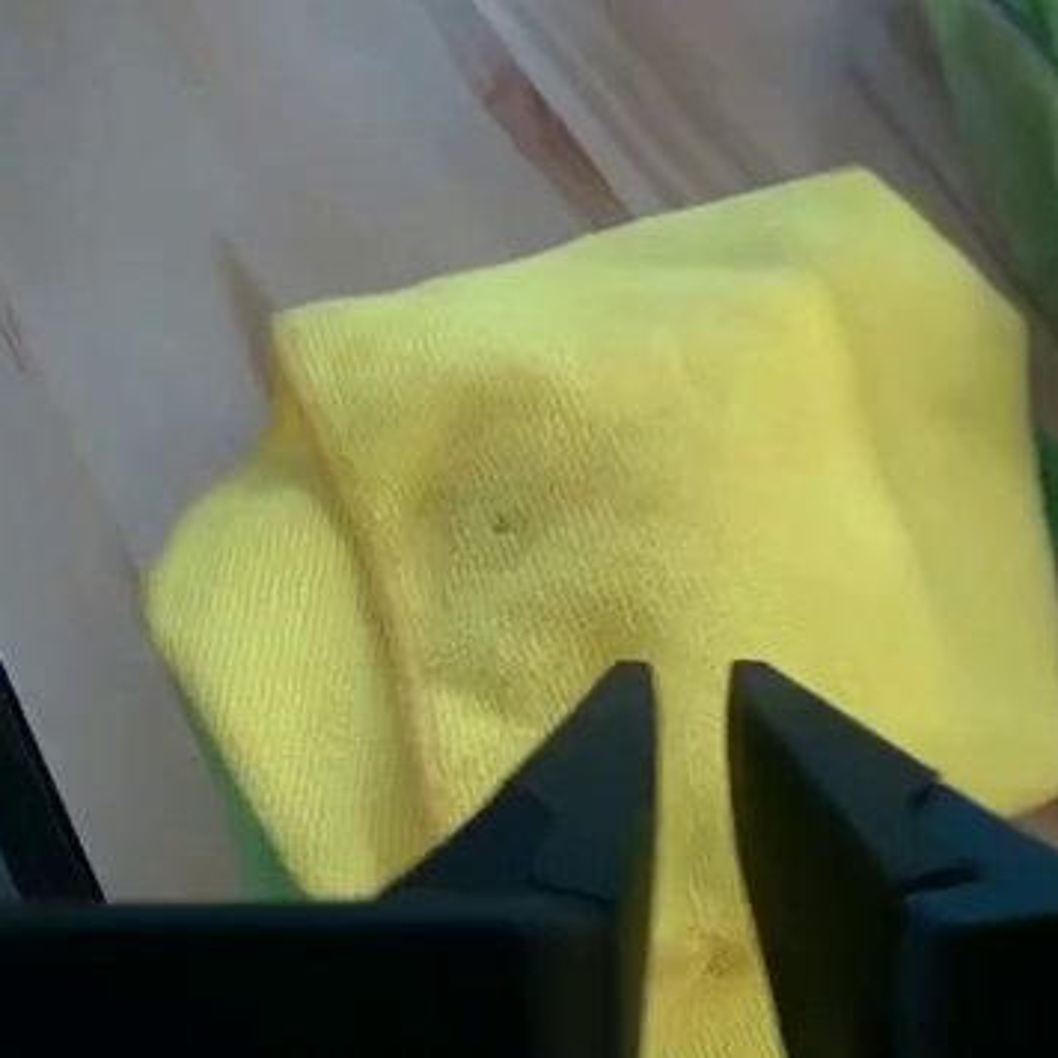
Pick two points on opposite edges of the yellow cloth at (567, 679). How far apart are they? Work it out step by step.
True size ≈ 17.9 cm
Endpoints: (228, 766), (1051, 556)
Size in pixels = √((1051 - 228)² + (766 - 556)²) = 849 px
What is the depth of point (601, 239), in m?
0.24
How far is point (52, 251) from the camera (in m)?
0.31
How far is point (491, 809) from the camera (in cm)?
7.0
